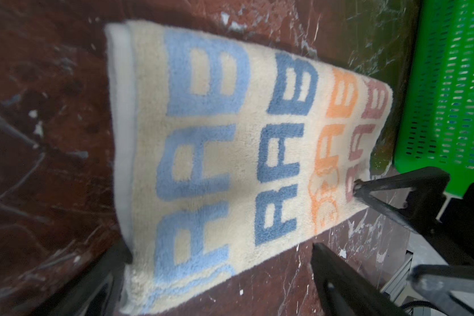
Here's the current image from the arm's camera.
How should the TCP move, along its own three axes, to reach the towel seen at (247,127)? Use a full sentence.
Seen from the gripper's frame, the fingertips reach the towel by moving 1.9 cm right, 4.6 cm up and 4.2 cm forward.

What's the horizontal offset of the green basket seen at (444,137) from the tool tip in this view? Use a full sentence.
The side-to-side move that centers the gripper on the green basket is 30.9 cm right.

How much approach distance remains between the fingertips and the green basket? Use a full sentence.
The gripper's remaining advance to be level with the green basket is 16.9 cm.

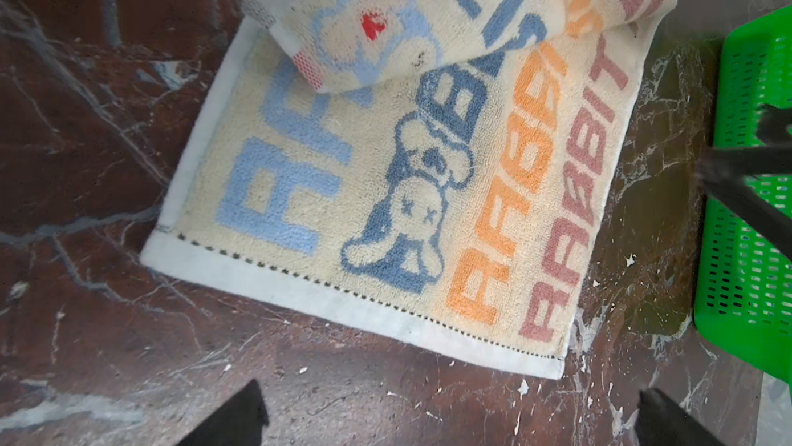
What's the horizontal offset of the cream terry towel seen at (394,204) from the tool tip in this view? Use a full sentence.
The side-to-side move that centers the gripper on the cream terry towel is 2.5 cm left.

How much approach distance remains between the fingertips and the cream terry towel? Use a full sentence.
The gripper's remaining advance to be level with the cream terry towel is 11.0 cm.

